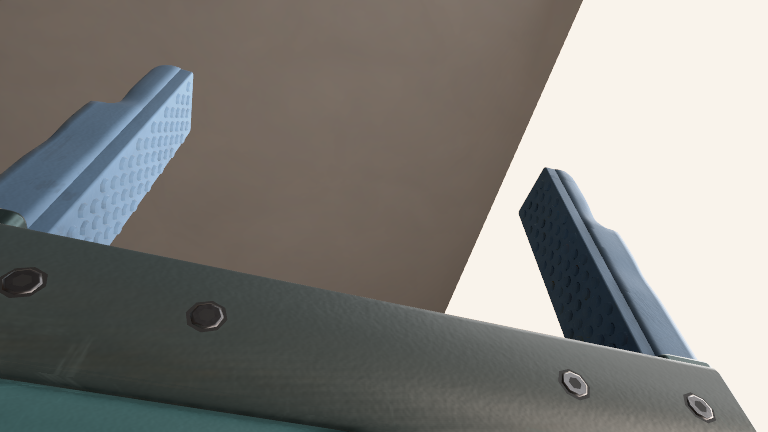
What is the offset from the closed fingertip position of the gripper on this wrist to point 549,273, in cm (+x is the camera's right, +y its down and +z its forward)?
(5.1, 3.8, -1.6)

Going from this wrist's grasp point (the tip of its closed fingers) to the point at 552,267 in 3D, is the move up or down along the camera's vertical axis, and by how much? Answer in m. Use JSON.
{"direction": "down", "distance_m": 0.036}

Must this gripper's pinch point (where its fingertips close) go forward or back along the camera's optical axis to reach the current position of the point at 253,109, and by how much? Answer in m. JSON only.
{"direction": "forward", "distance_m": 1.411}

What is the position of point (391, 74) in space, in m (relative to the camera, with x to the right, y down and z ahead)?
(0.026, -0.483, 1.620)

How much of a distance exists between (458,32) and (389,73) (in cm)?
27.0

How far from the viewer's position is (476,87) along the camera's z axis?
1.724 meters

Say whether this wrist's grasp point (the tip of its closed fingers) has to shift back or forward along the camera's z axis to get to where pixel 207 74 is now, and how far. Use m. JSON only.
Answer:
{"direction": "forward", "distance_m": 1.321}

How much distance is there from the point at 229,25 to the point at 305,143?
1.450 ft

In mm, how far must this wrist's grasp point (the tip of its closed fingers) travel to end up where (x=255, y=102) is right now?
1503

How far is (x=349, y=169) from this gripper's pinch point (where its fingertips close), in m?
1.623

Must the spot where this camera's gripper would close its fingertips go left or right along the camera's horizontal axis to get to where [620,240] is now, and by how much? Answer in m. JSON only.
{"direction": "right", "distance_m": 0.068}

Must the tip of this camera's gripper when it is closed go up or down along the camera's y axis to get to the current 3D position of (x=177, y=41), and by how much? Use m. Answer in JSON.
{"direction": "up", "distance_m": 0.495}

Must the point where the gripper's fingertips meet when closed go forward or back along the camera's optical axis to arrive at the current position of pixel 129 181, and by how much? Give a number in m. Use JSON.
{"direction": "back", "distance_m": 0.045}

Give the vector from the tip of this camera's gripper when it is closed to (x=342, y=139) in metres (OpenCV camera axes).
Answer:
(-0.144, -0.252, 1.544)

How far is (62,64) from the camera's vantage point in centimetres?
136.1

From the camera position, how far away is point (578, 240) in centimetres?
12.7

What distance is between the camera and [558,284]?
0.430 feet

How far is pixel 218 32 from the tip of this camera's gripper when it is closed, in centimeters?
146.0

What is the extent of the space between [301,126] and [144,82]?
1.551m

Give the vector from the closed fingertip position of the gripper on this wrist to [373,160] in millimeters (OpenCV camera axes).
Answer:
(-35, -185, 1617)
